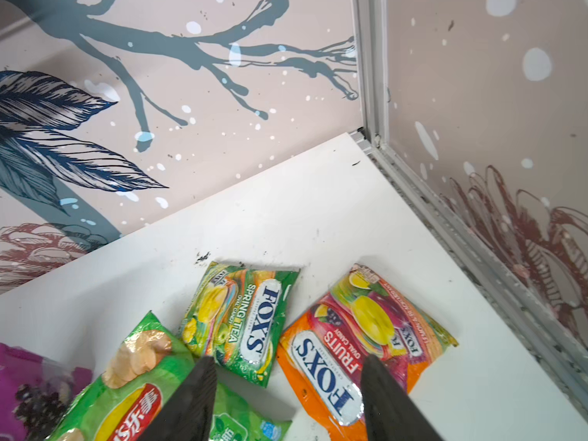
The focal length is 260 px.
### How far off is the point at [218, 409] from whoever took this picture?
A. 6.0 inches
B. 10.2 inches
B. 10.2 inches

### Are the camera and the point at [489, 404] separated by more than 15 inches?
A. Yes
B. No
B. No

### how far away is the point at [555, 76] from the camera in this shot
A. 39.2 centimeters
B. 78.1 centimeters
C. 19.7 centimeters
C. 19.7 centimeters

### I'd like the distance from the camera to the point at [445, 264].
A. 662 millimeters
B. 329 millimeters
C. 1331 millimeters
B. 329 millimeters

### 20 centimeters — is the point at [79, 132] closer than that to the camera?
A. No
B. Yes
A. No

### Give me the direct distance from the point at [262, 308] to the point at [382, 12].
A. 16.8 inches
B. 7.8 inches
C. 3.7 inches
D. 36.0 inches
A. 16.8 inches

